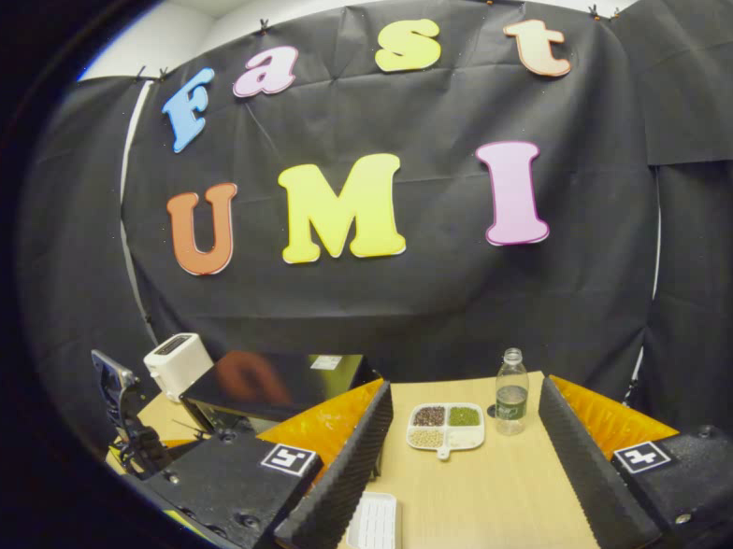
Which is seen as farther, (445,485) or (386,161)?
(386,161)

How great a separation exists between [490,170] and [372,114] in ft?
1.219

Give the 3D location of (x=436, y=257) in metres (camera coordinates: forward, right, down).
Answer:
(0.757, 0.176, -0.050)

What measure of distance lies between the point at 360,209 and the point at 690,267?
905 millimetres

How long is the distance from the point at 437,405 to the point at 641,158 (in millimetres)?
946

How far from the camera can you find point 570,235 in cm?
65.8

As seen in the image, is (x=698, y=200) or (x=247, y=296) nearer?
(x=698, y=200)

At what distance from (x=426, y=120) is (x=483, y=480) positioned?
36.50 inches

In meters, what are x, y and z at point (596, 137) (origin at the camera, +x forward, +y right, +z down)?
(0.572, 0.598, -0.441)

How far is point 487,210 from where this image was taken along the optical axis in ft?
2.301

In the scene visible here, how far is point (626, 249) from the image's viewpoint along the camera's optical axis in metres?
0.603

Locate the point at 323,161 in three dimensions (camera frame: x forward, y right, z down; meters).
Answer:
(0.787, -0.138, -0.348)

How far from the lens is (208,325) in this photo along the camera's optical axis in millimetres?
974

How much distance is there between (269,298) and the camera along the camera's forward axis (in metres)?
0.889

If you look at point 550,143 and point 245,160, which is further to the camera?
point 245,160

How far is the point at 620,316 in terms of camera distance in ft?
2.126

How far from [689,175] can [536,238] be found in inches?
19.23

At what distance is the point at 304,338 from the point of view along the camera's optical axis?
885 millimetres

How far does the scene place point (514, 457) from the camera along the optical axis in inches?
15.73

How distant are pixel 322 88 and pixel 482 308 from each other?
86.4 centimetres

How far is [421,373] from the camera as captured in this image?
2.717ft
